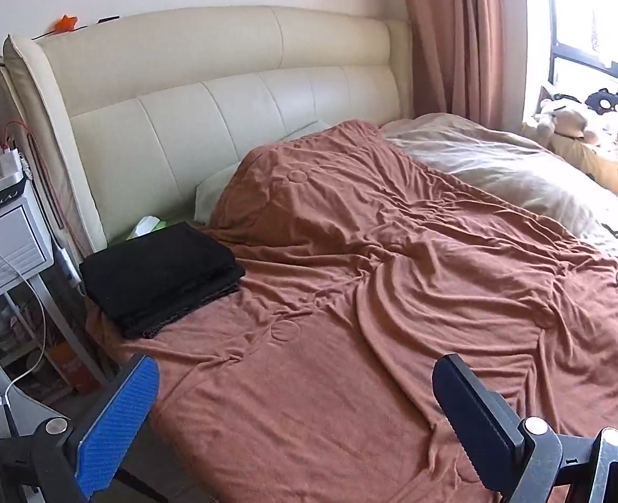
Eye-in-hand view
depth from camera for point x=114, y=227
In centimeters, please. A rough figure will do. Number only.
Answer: 74
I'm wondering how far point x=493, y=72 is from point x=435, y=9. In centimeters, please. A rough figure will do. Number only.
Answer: 36
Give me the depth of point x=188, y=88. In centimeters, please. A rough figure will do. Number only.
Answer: 80
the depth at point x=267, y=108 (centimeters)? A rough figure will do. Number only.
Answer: 97
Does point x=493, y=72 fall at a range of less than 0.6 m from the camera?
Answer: no
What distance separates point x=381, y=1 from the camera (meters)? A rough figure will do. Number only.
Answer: 1.23
